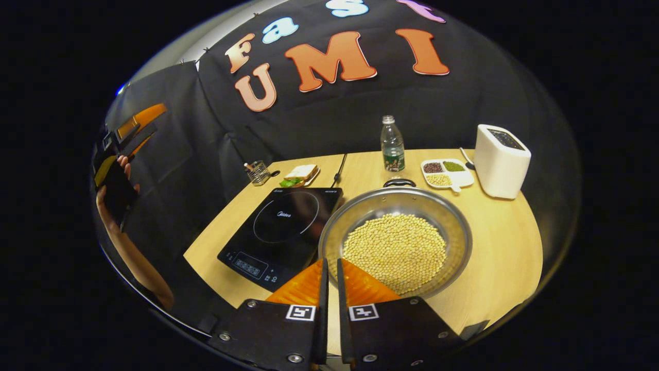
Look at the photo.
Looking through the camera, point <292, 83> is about 23.3 inches away.
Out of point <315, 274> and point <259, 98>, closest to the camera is point <315, 274>.
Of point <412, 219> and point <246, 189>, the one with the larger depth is point <246, 189>.
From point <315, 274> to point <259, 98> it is 34.5 inches.
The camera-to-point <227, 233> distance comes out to 17.8 inches.
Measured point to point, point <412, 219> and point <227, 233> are 21.2 inches apart.
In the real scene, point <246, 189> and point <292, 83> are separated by 23.7 inches, point to point.
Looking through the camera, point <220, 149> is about 35.8 inches away.
